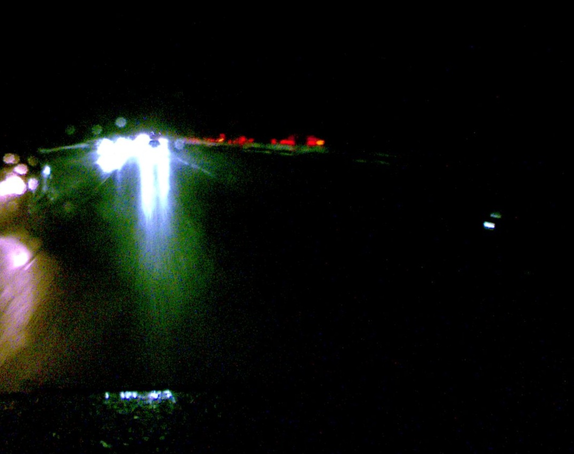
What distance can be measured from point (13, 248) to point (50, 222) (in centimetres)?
233

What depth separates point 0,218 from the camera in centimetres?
875

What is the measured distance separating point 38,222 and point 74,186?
7222mm

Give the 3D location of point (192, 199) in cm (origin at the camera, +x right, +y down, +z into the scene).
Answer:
(-244, -68, 1300)

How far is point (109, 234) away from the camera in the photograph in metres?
8.28

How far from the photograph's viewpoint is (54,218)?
9679 millimetres

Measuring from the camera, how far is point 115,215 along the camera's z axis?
10155 millimetres

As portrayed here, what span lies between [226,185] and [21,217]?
8014 millimetres

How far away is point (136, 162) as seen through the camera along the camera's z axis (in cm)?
3092

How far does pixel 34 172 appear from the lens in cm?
1070

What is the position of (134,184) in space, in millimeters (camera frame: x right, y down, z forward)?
(-5296, -1371, 16760)

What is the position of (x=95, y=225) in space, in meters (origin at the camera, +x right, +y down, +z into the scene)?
(-3.59, 0.07, 8.91)

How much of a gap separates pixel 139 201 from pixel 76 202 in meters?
1.70

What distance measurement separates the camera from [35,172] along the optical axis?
32.1 ft

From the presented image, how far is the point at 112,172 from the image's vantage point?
22461 millimetres

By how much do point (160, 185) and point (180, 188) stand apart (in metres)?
1.30

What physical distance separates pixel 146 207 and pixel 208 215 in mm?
1876

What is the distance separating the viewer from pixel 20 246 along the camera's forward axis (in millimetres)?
7118
